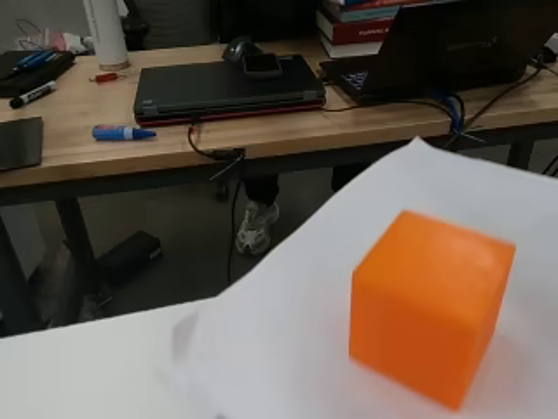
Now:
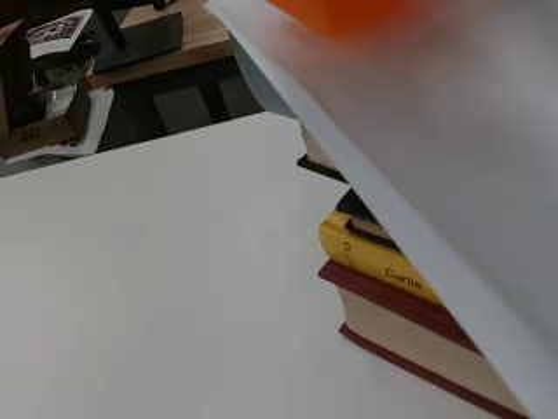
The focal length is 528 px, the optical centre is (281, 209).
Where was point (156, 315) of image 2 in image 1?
out of view
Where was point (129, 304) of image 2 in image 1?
out of view
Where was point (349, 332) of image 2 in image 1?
out of view
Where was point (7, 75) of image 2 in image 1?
out of view
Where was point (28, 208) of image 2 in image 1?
out of view
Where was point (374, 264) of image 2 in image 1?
out of view
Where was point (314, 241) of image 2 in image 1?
out of view
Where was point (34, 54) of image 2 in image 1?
out of view
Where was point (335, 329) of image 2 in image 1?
out of view
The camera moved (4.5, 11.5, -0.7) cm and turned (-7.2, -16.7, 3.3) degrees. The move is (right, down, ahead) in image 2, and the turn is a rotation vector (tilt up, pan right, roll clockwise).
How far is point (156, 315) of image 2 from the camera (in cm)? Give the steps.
In image 1: out of view, so can't triangulate
Depth ≈ 32.2 cm
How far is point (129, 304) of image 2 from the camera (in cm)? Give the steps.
In image 1: out of view, so can't triangulate
Depth ≈ 33.5 cm
